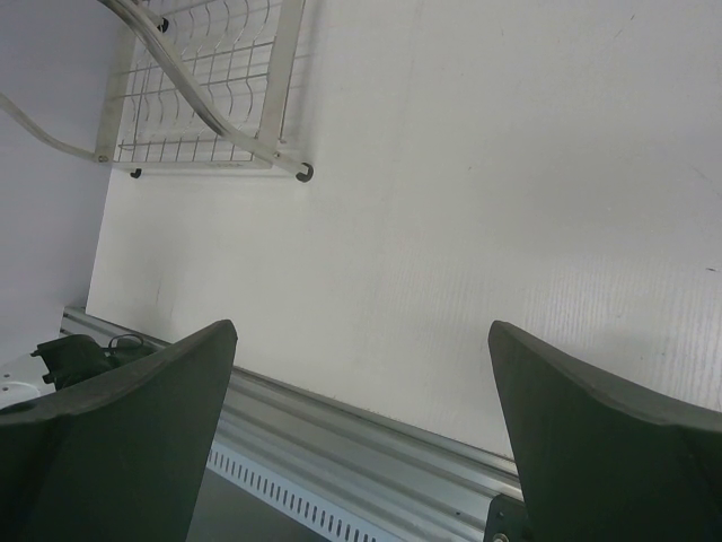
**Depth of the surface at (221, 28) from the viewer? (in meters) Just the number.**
0.666

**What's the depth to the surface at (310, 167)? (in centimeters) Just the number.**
53.8

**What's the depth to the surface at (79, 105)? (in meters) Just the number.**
0.786

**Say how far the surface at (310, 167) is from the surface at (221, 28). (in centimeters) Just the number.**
31.6

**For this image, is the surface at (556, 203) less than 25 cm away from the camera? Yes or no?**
no

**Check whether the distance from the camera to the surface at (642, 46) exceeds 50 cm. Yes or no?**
no

